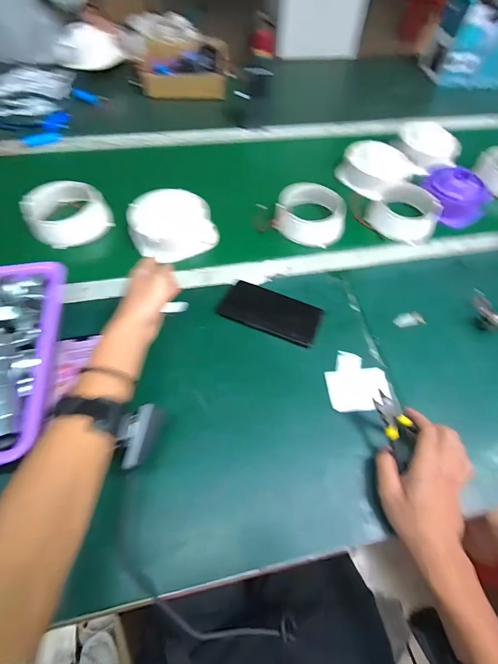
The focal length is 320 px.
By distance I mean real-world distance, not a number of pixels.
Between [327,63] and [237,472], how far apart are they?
7.128 feet

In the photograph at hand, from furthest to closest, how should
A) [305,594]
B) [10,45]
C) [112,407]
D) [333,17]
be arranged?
[333,17]
[10,45]
[305,594]
[112,407]

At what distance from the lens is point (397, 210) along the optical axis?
0.680m

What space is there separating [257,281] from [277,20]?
2220 mm

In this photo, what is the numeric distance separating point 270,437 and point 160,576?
193mm

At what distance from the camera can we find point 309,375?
47.1 cm

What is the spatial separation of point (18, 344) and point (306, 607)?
0.535 meters

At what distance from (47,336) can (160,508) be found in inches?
10.22

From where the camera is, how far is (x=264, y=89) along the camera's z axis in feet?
6.376

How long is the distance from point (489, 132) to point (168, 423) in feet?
5.201

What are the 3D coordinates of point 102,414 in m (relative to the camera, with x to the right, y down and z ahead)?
(-0.146, 0.082, 0.345)

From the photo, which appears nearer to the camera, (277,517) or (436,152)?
(277,517)

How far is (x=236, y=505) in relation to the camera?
426 millimetres

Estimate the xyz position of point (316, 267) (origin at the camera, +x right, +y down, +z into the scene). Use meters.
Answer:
(0.122, -0.117, 0.572)

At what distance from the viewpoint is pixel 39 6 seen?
0.967 meters

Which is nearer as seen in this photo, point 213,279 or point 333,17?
point 213,279

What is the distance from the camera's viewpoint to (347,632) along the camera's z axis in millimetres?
452

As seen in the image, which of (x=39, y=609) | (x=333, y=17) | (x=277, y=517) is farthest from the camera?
(x=333, y=17)

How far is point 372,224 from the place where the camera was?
0.645 meters

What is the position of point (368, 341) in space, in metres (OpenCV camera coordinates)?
(0.190, 0.014, 0.502)

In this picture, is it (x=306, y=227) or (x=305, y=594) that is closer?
(x=305, y=594)

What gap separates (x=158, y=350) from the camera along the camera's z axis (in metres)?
0.458

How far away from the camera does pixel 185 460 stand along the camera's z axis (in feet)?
1.407
